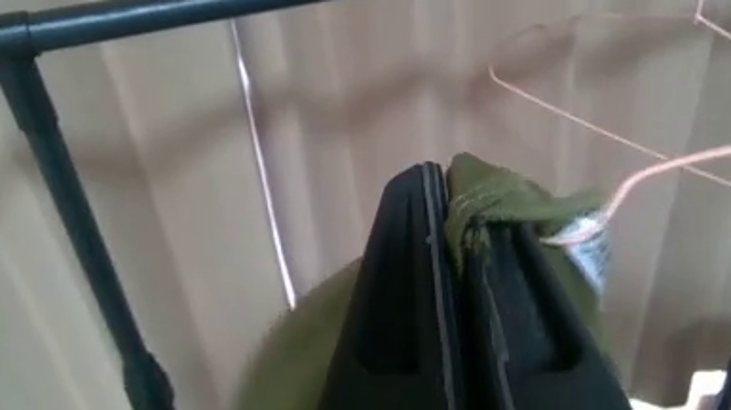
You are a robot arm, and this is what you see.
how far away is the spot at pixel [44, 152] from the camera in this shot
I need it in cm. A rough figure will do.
Roughly 36 centimetres
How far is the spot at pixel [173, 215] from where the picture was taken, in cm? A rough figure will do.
Roughly 71 centimetres
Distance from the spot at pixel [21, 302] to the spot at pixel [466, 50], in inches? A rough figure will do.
Roughly 22 inches
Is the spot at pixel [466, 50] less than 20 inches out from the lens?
No
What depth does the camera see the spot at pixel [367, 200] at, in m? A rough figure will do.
Roughly 0.79 metres
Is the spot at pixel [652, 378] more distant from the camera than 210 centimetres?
No
